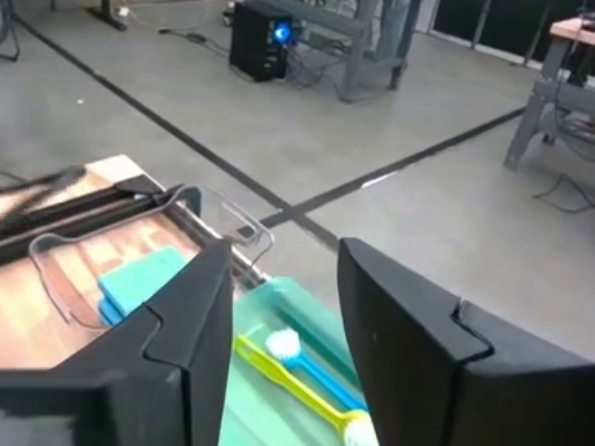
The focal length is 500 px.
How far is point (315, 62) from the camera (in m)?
3.881
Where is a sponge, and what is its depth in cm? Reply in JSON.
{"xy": [130, 284], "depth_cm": 57.4}
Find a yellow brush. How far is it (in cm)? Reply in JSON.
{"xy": [352, 423], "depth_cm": 48.8}
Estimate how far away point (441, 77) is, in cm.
425.3
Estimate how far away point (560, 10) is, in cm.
436.6
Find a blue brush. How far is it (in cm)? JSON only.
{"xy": [284, 346], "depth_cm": 56.5}
